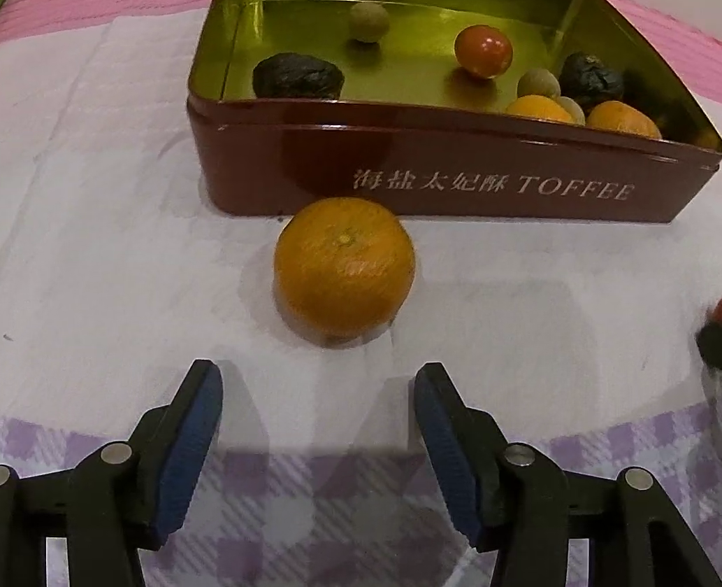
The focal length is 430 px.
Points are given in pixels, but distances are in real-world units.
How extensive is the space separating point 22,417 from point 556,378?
6.99 inches

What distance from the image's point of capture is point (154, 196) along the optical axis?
14.6cm

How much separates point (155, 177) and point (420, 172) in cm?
10.1

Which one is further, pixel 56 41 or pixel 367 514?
pixel 56 41

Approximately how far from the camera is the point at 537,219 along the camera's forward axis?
0.164m

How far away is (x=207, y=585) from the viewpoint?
93mm

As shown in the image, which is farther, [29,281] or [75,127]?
[75,127]

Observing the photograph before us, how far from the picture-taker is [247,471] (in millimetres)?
110

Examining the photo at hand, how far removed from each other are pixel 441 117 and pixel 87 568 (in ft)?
0.438

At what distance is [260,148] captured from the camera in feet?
0.395

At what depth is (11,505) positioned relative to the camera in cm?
5.1

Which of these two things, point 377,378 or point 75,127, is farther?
point 75,127

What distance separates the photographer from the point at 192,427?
0.090m

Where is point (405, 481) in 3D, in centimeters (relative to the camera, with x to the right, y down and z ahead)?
(1.4, 5.4, 11.5)

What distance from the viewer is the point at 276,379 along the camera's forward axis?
12.4 cm

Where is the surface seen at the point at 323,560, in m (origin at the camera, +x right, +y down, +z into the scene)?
(-0.008, 0.074, 0.102)

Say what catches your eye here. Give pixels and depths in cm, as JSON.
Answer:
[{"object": "dark red TOFFEE tin", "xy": [453, 197], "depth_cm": 14.9}, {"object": "orange", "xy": [344, 267], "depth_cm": 11.1}]

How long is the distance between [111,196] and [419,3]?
0.733 ft
